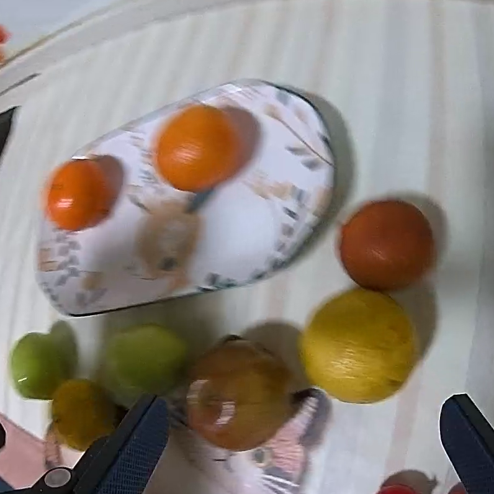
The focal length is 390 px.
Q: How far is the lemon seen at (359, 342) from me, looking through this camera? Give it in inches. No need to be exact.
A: Approximately 7 inches.
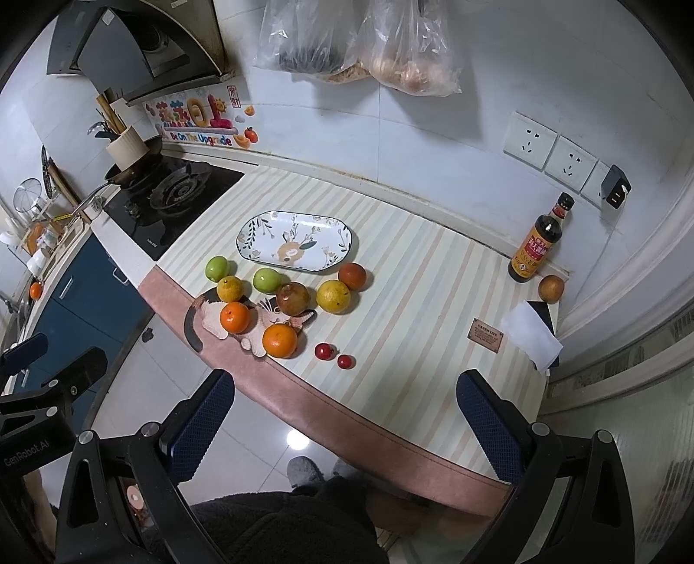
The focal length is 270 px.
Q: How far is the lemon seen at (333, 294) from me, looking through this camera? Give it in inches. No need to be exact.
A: Approximately 19 inches.
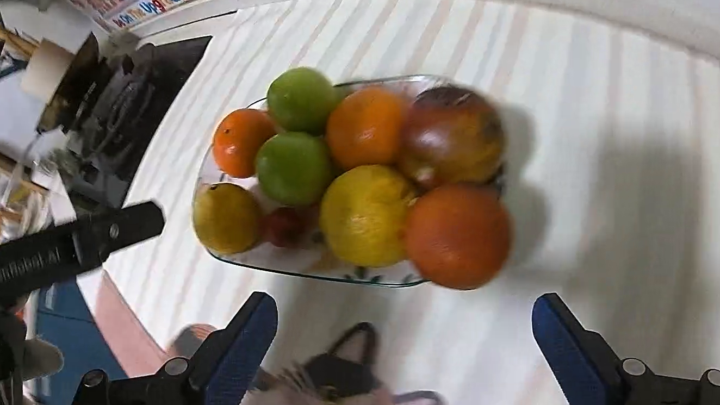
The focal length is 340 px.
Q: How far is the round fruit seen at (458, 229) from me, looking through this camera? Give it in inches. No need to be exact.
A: Approximately 6 inches.
